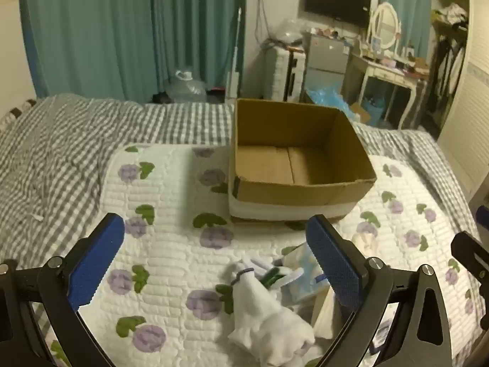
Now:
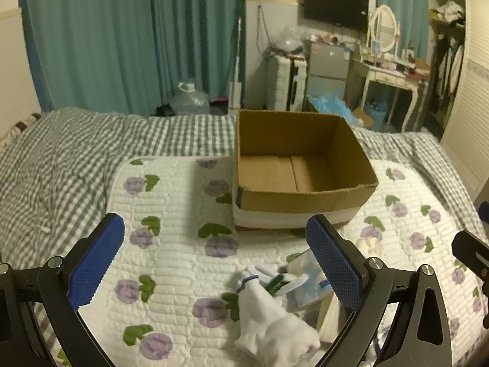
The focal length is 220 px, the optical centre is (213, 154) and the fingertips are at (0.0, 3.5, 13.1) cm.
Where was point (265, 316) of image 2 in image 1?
[259, 310]
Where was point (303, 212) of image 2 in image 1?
[300, 205]
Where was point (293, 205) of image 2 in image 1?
[289, 197]
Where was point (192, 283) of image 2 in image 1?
[186, 274]
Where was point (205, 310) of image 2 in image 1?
[199, 303]
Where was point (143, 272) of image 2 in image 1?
[136, 262]
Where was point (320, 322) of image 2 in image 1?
[314, 317]
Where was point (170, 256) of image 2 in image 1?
[164, 246]
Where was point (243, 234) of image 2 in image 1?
[238, 225]
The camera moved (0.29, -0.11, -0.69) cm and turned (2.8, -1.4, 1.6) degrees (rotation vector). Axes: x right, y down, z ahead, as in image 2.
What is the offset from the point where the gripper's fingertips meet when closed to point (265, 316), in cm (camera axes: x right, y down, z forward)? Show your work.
Match in image 1: (259, 310)
Lens distortion: too large to triangulate
Depth by eye ≈ 19.4 cm
Right of the camera ≈ 5.8 cm
Down from the camera ≈ 18.3 cm
From the fingertips = (right, down, depth) - fingertips = (5.8, 18.3, 19.4) - (0.0, 3.5, 13.1) = (5.8, 14.8, 6.3) cm
Between the fingers? no
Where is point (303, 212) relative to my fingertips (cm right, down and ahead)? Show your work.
Match in image 1: (300, 205)
Lens distortion: small
Corrected for the turn = (300, 205) rotated by (-2.8, 1.4, -1.6) degrees = (309, 214)
Shift in x = 309 - 303 = 6 px, too small to triangulate
Depth by eye ≈ 28.3 cm
Right of the camera ≈ 12.6 cm
Down from the camera ≈ 8.2 cm
From the fingertips = (right, down, depth) - fingertips = (12.6, 8.2, 28.3) - (0.0, 3.5, 13.1) = (12.6, 4.7, 15.2) cm
Between the fingers? no
